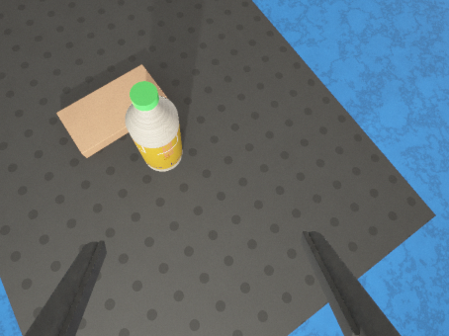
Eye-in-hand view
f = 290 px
> Quick one: depth of the box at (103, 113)?
[a] 20.0 inches
[b] 35.2 inches
[a]
> quick check: the box left or right of the tool tip
[a] right
[b] left
[b]
> tcp to the bottle along the approach axis, how far
[a] 5.3 inches
[b] 9.7 inches
[b]
> How far must I push the gripper forward so the fingertips line up with the surface at (134, 103)?
[a] 33.2 inches
[b] 8.7 inches
[c] 17.0 inches
[d] 4.5 inches
[b]
> Are my fingertips within 30 inches of the surface at (212, 204)?
[a] Yes
[b] No
[a]
